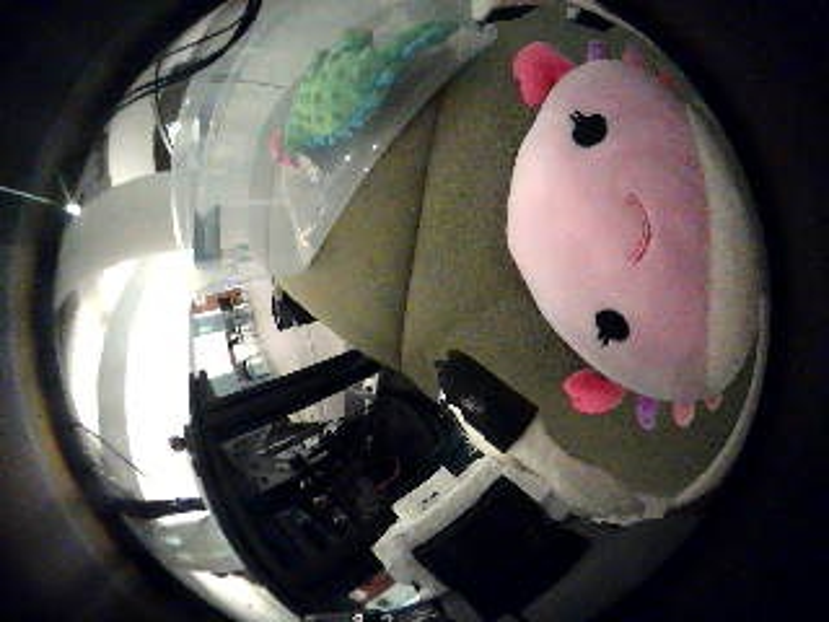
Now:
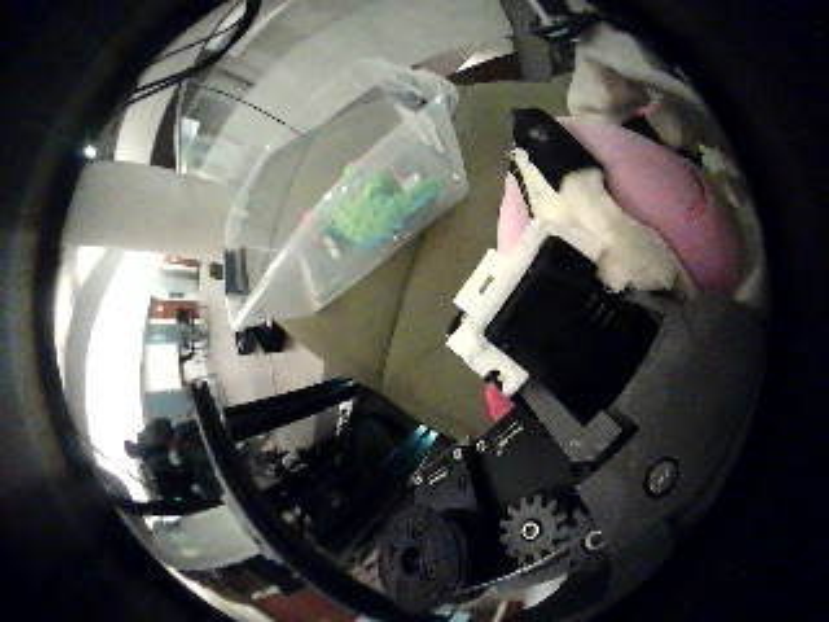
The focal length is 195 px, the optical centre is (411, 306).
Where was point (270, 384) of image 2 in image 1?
[311, 357]
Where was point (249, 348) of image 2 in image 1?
[288, 323]
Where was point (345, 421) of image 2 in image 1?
[372, 400]
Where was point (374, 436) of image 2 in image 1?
[405, 418]
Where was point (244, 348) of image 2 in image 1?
[282, 323]
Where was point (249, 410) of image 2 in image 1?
[232, 405]
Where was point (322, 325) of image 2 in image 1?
[323, 281]
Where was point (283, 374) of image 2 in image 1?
[321, 343]
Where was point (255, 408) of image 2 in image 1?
[238, 401]
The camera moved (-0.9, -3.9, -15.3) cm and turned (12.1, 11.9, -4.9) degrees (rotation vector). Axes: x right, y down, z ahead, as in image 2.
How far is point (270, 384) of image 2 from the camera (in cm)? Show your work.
In image 1: (311, 357)
Lens distortion: too large to triangulate
Depth by eye ≈ 151.8 cm
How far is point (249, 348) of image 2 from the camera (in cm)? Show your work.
In image 1: (288, 323)
Lens distortion: too large to triangulate
Depth by eye ≈ 166.6 cm
